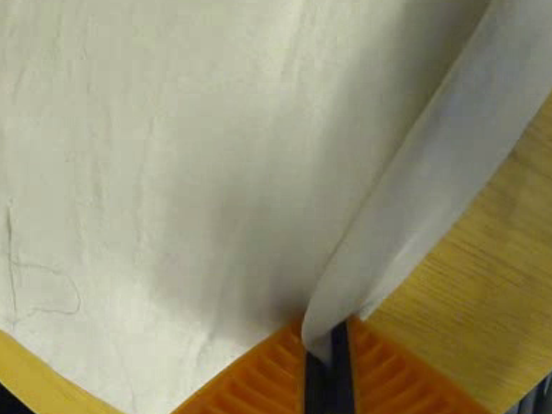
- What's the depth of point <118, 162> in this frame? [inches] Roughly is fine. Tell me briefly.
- The camera is separated from point <118, 162> by 6 in.
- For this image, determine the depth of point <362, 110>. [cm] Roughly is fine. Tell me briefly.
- The range from the camera to point <362, 110> is 12 cm.
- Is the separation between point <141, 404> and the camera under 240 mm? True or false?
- True.
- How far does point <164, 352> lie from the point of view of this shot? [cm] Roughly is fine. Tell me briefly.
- Measured from the camera, point <164, 352> is 16 cm away.
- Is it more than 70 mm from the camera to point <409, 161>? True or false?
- True.
